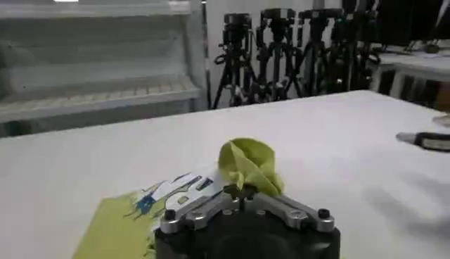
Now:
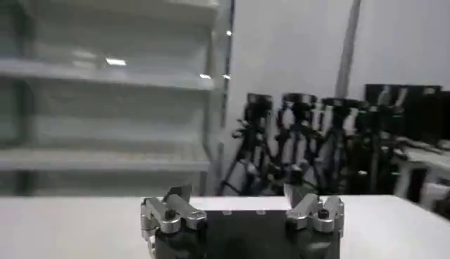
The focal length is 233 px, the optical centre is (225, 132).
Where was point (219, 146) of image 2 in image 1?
[206, 72]
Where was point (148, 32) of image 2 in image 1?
out of view
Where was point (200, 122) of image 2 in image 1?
[181, 53]
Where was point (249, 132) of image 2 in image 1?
[231, 56]
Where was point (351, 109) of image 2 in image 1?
[328, 19]
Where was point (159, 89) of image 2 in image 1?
[133, 22]
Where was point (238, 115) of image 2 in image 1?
[219, 40]
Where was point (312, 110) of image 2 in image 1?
[291, 26]
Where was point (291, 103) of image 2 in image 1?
[269, 20]
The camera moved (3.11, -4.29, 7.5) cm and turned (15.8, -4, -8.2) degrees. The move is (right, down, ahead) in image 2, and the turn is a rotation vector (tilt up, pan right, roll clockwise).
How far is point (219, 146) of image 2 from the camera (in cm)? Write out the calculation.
Same point in image 1: (206, 72)
Lens distortion: small
With the camera's turn undone = (206, 72) rotated by (-15.8, 4, 8.2) degrees = (227, 137)
Disparity in y = 137 − 146 = -9 px, too small to triangulate
Depth ≈ 94.7 cm
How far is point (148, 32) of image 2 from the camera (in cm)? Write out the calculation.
Same point in image 1: out of view, so can't triangulate
Depth ≈ 126.7 cm
